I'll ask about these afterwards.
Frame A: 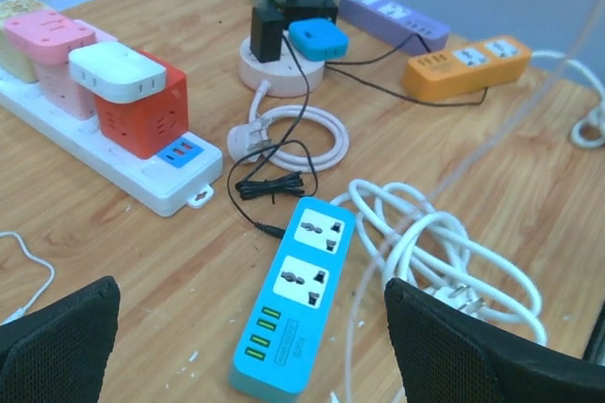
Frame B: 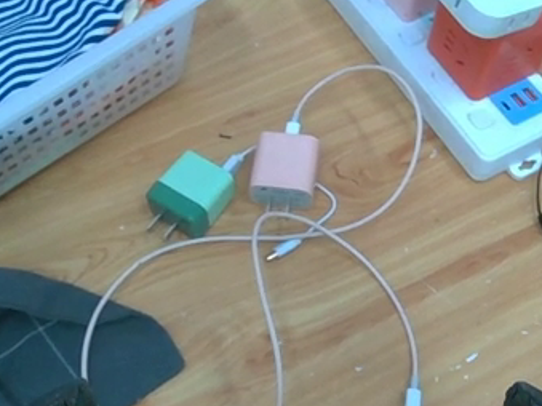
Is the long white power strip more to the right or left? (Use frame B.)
Right

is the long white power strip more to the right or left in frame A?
Left

